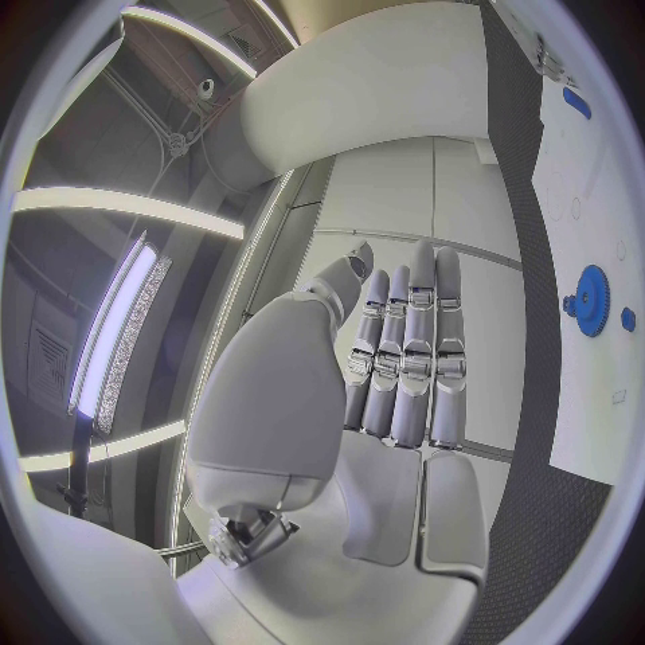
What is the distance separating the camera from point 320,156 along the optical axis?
1229 mm

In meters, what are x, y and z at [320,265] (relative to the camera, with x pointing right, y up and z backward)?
(-0.030, 0.321, -1.213)

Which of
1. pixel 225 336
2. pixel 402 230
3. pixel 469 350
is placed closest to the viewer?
pixel 469 350

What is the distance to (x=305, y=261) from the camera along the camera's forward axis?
50.85 inches

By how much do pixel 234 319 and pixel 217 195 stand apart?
1006mm

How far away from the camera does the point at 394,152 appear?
122.0 cm

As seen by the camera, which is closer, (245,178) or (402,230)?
(402,230)

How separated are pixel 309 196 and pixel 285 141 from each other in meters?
0.647

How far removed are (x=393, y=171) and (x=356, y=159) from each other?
0.382m

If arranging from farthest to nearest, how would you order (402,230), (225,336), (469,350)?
(225,336)
(402,230)
(469,350)

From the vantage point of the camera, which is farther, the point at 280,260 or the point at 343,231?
the point at 280,260

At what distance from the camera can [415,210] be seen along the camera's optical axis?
104.2 centimetres

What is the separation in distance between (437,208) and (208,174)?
76.59 inches

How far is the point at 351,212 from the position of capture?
1237mm

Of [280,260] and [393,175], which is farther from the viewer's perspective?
[280,260]

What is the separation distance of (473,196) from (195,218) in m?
1.886

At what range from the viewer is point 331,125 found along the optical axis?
0.958 meters

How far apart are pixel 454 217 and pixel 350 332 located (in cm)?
93.1

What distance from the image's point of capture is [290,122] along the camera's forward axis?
0.963m

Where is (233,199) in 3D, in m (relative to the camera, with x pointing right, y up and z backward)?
(-0.947, 1.032, -1.577)

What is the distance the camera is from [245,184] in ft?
5.170

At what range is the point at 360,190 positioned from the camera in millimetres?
1258

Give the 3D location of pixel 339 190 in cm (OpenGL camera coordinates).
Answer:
(11.9, 88.7, -134.8)
